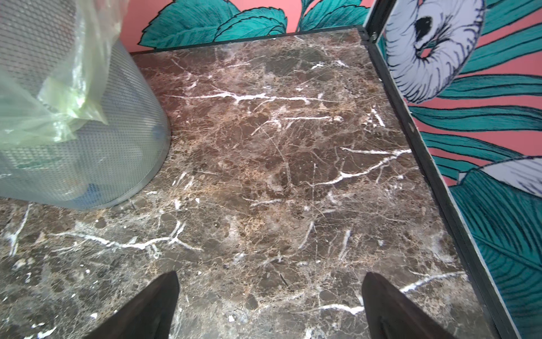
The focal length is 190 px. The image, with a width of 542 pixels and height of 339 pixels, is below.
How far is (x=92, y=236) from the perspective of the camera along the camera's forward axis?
27.9cm

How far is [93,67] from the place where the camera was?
156 millimetres

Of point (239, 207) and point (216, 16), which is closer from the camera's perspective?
point (239, 207)

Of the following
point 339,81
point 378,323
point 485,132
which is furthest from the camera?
point 339,81

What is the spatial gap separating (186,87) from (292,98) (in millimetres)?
210

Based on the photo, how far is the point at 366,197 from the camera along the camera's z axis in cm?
29.4

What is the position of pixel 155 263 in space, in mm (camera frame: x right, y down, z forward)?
(-158, 115, 265)

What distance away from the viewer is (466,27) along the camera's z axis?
28.6 cm

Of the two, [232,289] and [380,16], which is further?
[380,16]

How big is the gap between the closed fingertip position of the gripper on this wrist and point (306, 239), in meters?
0.191

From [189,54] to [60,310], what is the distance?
447mm

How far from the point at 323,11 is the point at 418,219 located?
443 millimetres

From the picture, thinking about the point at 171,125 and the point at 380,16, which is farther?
the point at 380,16

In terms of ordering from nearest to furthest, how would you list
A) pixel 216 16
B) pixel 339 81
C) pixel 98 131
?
pixel 98 131 → pixel 339 81 → pixel 216 16

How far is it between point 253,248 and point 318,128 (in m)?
0.216

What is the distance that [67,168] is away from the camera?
7.58 inches

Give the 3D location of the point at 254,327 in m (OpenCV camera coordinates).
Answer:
(-0.017, 0.179, 0.238)

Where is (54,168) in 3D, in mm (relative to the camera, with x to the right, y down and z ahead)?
(-207, -6, 184)

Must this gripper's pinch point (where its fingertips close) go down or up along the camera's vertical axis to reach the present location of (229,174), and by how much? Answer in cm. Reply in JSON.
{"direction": "up", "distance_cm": 5.1}

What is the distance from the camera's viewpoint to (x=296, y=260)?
26.4 cm

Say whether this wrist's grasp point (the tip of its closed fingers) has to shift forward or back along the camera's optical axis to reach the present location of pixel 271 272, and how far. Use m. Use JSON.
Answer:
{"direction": "forward", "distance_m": 0.166}

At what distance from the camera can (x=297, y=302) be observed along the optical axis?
24.7 cm

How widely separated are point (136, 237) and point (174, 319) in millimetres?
119

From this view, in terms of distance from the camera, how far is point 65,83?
14.5cm

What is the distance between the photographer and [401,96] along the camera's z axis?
0.415 m

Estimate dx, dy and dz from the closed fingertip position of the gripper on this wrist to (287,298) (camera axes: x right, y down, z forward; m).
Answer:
(0.026, 0.100, 0.154)

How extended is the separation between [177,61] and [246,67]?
0.148 meters
